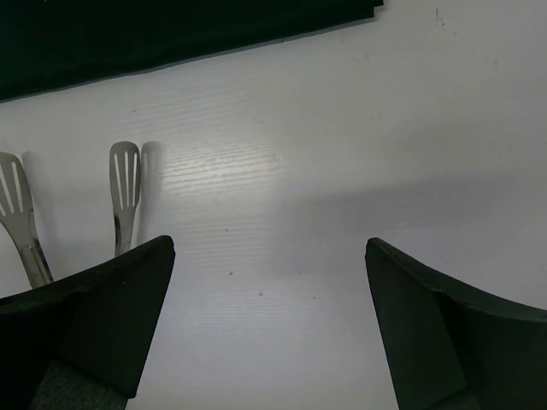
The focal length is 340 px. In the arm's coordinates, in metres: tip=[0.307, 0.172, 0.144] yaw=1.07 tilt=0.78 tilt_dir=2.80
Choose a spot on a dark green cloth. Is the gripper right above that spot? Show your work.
Dark green cloth: at (57, 43)
Going straight down, the gripper lands at: (300, 210)
Gap right in the image ≈ -0.200 m
Gap up in the image ≈ 0.138 m
Image right, in the arm's axes = (cos(yaw), sin(yaw)) = (cos(1.07), sin(1.07)) = (0.480, 0.877)
Image up, in the arm's axes = (-sin(yaw), cos(yaw)) = (-0.877, 0.480)
Move = gap right * image right + gap up * image up = -0.200 * (0.480, 0.877) + 0.138 * (-0.877, 0.480) = (-0.217, -0.109) m
Target = tip + move = (0.307, 0.172) + (-0.217, -0.109) = (0.090, 0.063) m
Length of the move = sqrt((-0.217)^2 + (-0.109)^2) = 0.243 m
Lined up (within 0.02 m)? 0.243 >= 0.02, so no
